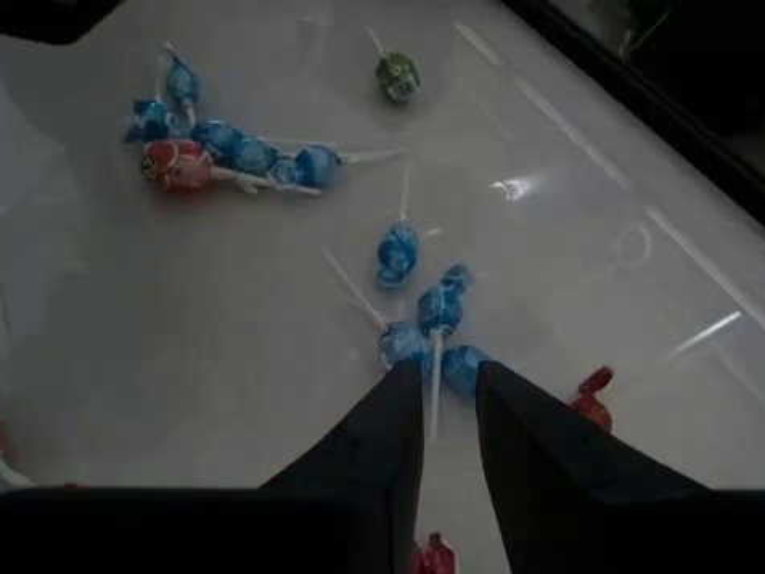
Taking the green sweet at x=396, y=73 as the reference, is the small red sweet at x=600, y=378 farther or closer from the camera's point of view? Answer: Closer.
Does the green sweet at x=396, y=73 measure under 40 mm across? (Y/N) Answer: Y.
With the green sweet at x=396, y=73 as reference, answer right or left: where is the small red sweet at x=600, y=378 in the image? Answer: Right.
